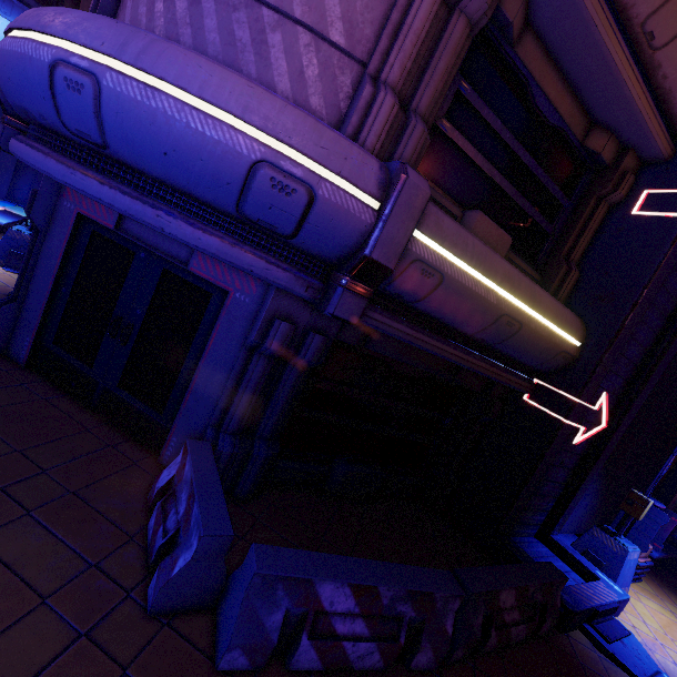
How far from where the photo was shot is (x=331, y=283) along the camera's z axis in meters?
4.04

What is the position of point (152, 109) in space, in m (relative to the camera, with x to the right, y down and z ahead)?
(-1.64, -2.02, 3.10)

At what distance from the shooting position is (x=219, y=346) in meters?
4.67

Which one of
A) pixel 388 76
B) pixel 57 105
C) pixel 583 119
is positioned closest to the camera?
pixel 57 105

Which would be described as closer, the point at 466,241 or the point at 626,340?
the point at 466,241

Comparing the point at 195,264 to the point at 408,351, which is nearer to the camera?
the point at 195,264

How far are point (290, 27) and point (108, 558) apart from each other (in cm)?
583

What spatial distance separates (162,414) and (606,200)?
8.41 meters

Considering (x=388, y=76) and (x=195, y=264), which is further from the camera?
(x=195, y=264)

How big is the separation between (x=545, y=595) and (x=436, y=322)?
4225 mm

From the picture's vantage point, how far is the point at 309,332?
4.66m

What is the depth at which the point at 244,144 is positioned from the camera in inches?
125

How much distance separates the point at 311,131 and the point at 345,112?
1139 mm

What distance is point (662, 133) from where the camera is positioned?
5.92 meters

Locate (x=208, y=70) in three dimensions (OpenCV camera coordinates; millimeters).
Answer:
(-1174, -2404, 3170)

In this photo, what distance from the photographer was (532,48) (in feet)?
16.9

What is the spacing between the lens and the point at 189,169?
3.31 m

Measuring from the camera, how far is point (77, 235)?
531 cm

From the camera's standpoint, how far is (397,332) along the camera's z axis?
4.84 metres

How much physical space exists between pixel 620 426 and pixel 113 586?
9.00 meters

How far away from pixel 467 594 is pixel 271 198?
15.8 feet

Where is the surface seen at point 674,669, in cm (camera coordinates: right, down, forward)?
(560, 554, 603)

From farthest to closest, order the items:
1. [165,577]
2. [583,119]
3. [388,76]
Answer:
[583,119], [388,76], [165,577]
